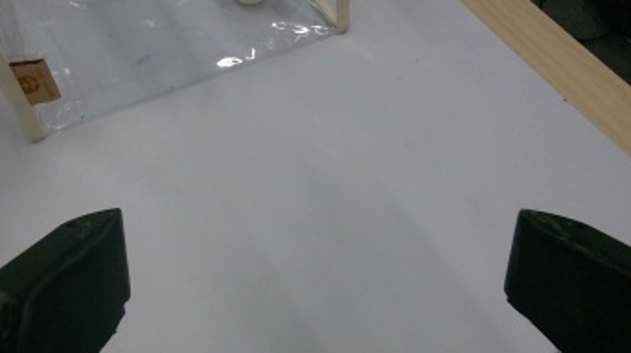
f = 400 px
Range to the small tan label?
22.0 cm
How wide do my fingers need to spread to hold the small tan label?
1.9 cm
